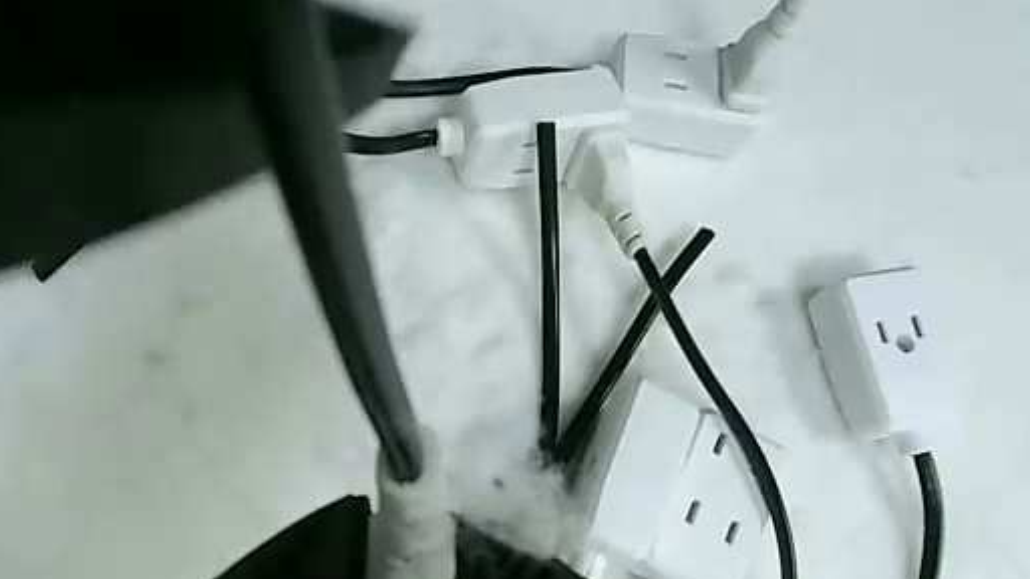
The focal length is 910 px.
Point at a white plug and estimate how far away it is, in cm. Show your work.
Pixel: (874, 322)
Edge pixels: (860, 275), (911, 453)
Size in pixels = sqrt((911 - 860)^2 + (453 - 275)^2) = 185 px
Real size ≈ 5.5 cm
Depth = focal length * real size / size in pixels = 910 * 5.5 / 185 = 27.1 cm
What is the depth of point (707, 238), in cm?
28.6
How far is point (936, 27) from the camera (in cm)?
34.7
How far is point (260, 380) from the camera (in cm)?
26.0
